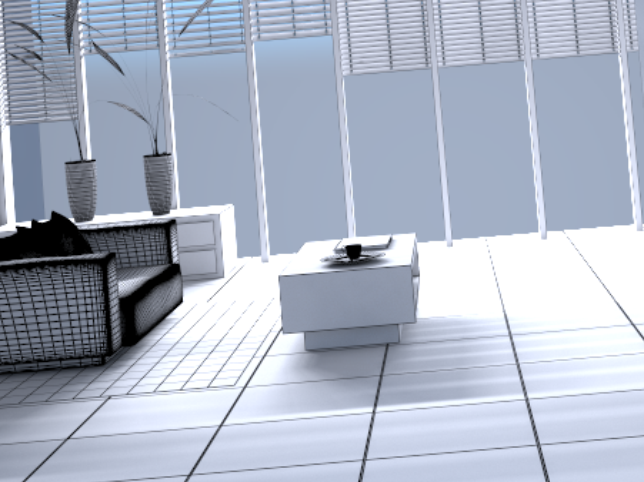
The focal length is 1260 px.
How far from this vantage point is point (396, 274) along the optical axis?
20.5 feet

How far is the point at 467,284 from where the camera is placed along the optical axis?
7843mm

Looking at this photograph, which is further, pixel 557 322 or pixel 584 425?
pixel 557 322

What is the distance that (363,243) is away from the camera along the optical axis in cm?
702

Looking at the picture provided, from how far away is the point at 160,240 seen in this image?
7.78m

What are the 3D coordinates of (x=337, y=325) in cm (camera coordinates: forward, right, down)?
(631, 8, 40)

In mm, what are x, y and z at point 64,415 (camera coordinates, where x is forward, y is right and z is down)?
(5677, -1069, 710)

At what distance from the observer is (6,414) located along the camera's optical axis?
229 inches

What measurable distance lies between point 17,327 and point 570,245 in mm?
4105

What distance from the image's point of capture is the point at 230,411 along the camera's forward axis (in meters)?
5.44

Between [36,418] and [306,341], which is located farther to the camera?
[306,341]

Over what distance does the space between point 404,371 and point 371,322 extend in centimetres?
55

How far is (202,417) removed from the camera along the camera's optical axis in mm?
5400

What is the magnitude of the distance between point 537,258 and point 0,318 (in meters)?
3.66

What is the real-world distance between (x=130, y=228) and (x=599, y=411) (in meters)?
3.74

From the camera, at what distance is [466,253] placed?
9.14m

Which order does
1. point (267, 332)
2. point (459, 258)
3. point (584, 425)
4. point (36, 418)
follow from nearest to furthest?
1. point (584, 425)
2. point (36, 418)
3. point (267, 332)
4. point (459, 258)

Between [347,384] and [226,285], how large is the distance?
10.5 feet

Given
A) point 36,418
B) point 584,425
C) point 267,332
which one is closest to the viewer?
point 584,425

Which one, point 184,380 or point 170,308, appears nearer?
point 184,380

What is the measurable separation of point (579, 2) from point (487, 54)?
2.65ft

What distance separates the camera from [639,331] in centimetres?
607

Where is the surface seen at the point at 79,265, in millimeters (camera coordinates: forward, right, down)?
(6393, -1169, 104)
